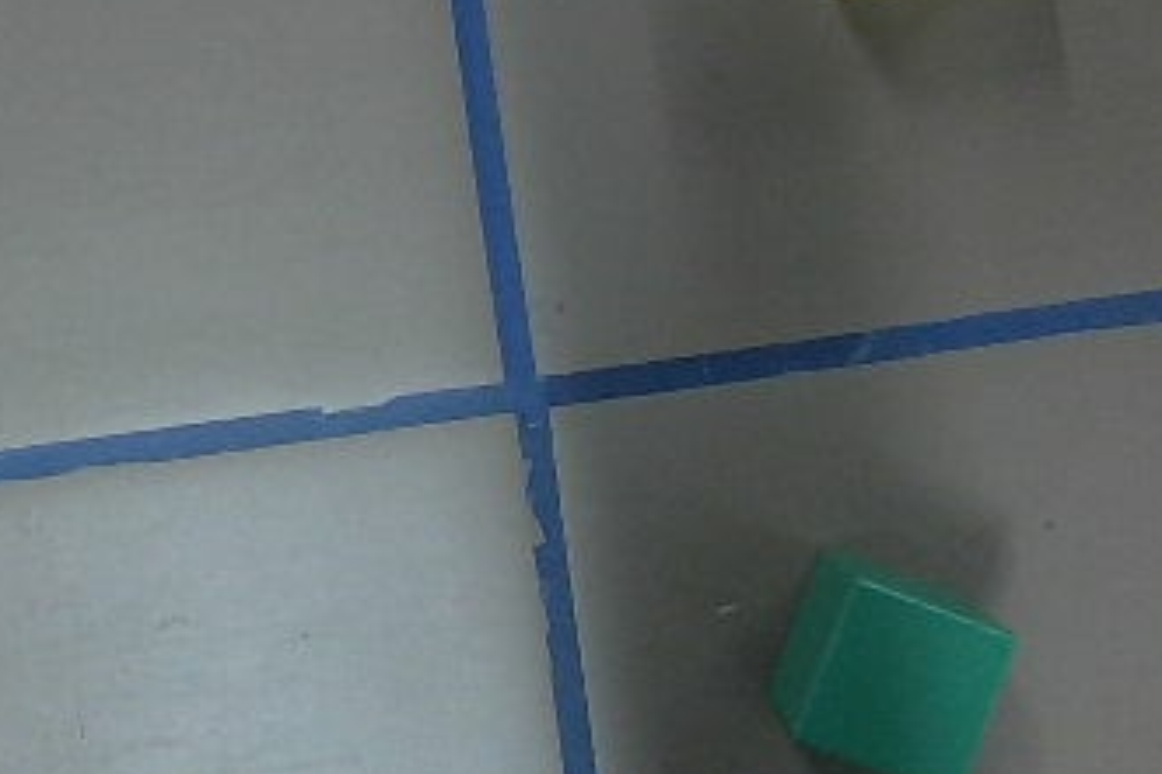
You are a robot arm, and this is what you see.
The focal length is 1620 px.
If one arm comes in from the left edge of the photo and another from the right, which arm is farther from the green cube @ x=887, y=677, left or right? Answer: Left
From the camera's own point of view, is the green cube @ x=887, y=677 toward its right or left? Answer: Right
